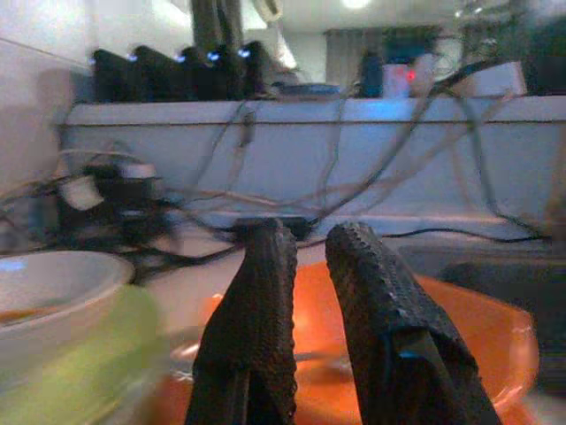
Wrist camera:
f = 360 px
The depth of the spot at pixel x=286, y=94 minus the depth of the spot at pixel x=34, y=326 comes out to 351 millimeters.
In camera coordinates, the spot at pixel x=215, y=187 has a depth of 675 millimeters.
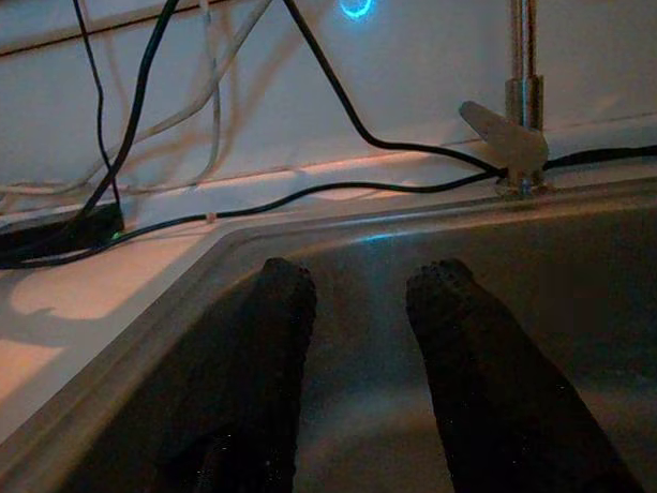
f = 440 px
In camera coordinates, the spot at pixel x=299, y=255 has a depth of 348 millimeters.
